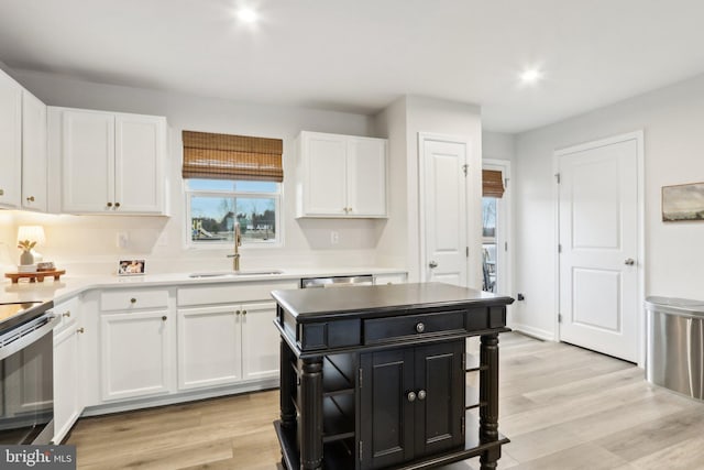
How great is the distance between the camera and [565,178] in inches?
166

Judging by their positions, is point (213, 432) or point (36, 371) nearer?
point (36, 371)

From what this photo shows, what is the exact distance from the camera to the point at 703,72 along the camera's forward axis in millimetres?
3025

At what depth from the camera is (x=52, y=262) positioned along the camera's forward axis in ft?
9.55

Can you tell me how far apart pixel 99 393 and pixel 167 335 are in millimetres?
548

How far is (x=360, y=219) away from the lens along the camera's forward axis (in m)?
4.00

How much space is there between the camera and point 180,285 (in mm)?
2744

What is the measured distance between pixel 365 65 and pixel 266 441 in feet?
8.87

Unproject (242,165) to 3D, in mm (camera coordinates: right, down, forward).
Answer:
(-1027, -650, 3512)

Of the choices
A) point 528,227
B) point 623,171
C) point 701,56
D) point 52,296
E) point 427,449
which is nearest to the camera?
point 427,449

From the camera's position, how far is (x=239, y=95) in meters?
3.41

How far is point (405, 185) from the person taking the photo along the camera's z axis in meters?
3.49

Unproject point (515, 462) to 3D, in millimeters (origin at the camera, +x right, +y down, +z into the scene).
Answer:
(895, 1248, 2051)

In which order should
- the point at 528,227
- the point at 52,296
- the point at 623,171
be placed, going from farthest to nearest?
the point at 528,227 > the point at 623,171 > the point at 52,296

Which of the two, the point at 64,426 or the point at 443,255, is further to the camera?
the point at 443,255

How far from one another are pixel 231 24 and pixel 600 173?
371cm

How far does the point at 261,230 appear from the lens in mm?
3654

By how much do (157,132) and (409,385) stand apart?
272 cm

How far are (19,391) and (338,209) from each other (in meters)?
2.52

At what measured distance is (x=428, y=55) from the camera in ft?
8.96

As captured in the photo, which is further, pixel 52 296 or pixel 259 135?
pixel 259 135

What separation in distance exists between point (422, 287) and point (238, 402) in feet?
5.69

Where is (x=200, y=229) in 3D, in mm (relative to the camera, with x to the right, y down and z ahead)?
(-1401, -51, 3467)
